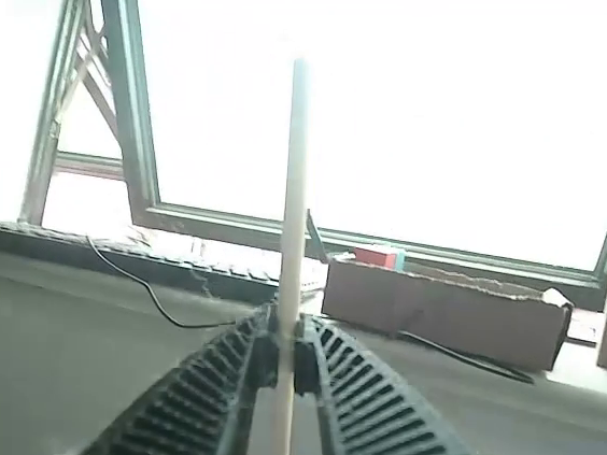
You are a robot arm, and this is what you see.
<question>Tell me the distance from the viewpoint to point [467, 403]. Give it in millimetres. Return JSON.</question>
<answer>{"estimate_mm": 371}</answer>
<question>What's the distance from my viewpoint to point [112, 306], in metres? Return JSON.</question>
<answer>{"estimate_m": 0.491}</answer>
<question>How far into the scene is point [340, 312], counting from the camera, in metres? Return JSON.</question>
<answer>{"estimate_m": 0.398}</answer>
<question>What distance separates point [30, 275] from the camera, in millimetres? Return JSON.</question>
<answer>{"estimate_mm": 508}</answer>
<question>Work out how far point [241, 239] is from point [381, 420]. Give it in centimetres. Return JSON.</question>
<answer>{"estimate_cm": 77.5}</answer>
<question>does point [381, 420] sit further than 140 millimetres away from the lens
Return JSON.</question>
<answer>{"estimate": false}</answer>
